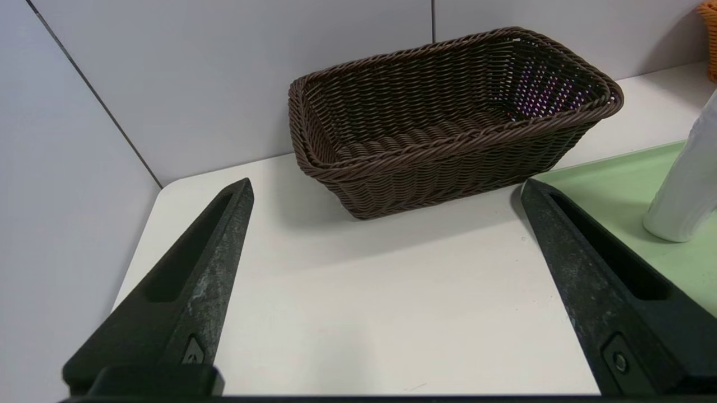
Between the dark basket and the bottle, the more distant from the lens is the dark basket.
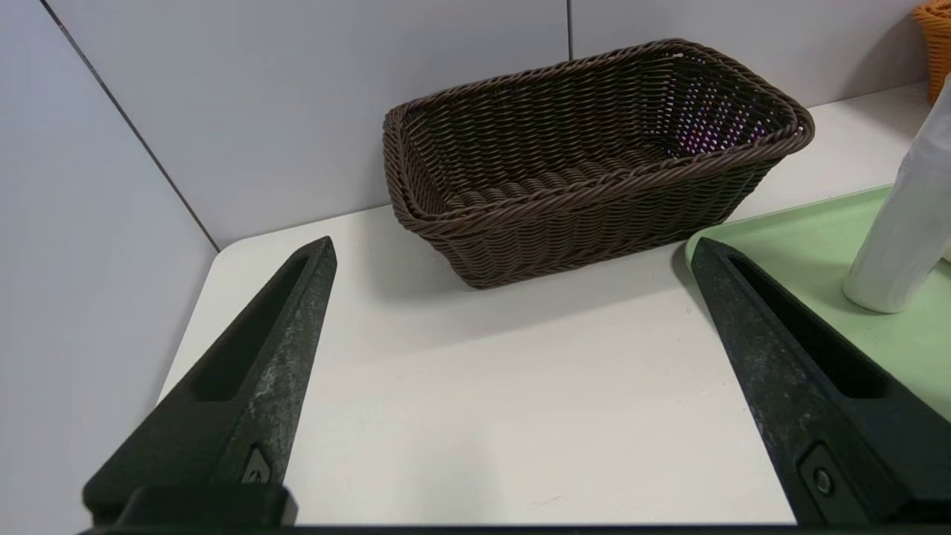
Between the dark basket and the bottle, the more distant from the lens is the dark basket.
